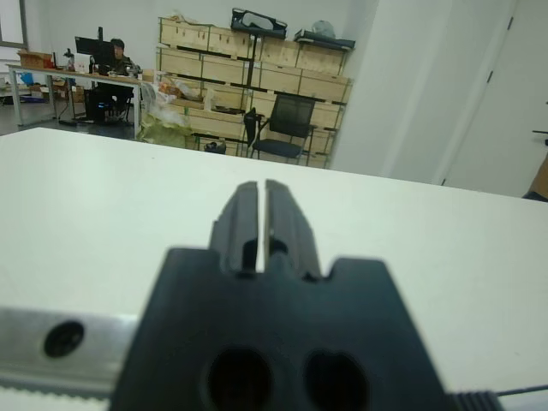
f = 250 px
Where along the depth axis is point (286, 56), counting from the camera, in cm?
277.4 cm
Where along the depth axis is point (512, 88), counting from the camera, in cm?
172.7 cm
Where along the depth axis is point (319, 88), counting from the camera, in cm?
281.2 cm
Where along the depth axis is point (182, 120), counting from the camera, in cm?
246.2 cm
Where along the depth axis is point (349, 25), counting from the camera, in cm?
275.8 cm
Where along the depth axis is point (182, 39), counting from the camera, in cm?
265.2 cm
